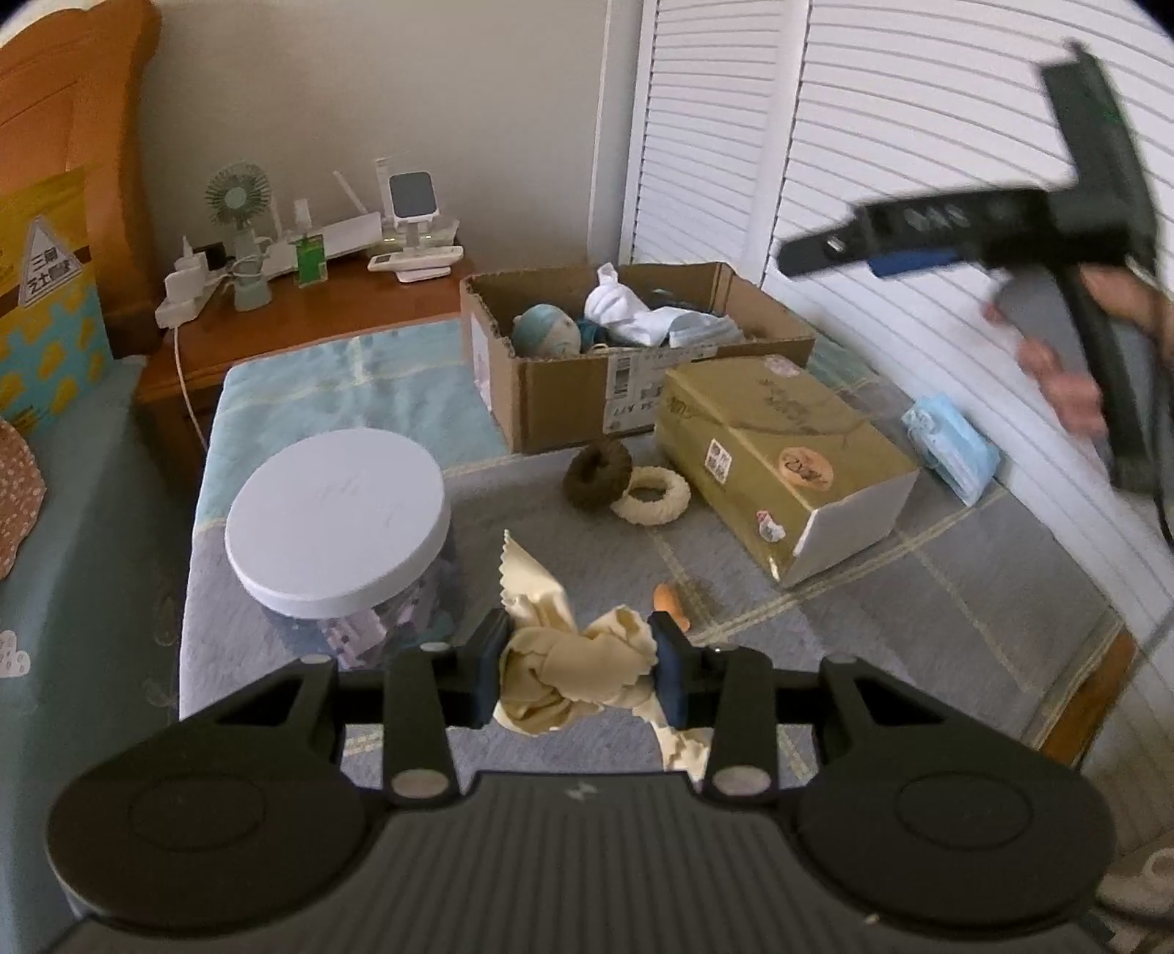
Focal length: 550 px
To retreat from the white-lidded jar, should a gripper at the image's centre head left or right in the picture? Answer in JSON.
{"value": "right"}
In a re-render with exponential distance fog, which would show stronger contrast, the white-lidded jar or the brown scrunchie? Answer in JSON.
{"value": "the white-lidded jar"}
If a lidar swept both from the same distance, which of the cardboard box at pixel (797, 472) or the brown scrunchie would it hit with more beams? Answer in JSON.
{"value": "the cardboard box"}
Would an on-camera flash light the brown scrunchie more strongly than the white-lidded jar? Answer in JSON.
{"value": "no"}
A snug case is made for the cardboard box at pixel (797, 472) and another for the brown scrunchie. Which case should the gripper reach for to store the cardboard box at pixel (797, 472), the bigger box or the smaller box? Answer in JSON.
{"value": "the bigger box"}
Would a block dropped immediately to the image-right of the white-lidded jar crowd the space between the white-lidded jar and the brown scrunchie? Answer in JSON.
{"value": "yes"}
